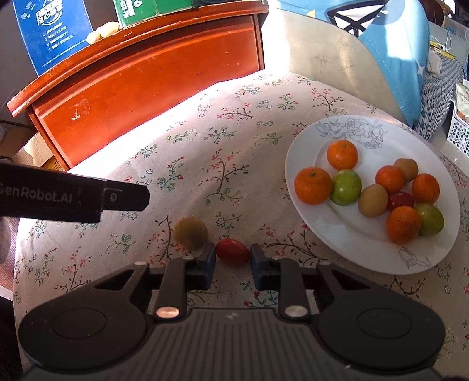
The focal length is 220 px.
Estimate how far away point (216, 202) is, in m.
0.21
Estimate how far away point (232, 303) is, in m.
0.15
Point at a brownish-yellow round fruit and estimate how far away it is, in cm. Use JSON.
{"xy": [373, 199], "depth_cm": 15.2}
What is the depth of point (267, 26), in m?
0.34
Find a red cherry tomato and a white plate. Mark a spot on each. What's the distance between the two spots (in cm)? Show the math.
Red cherry tomato: at (232, 251), depth ≈ 15.3 cm
White plate: at (360, 238), depth ≈ 15.1 cm
Difference in the image plane ≈ 10.4 cm
Depth difference = 15.3 − 15.1 = 0.2 cm
Straight-line distance = √(difference in the image plane² + depth difference²) = √(10.4² + 0.2²) = 10.4 cm
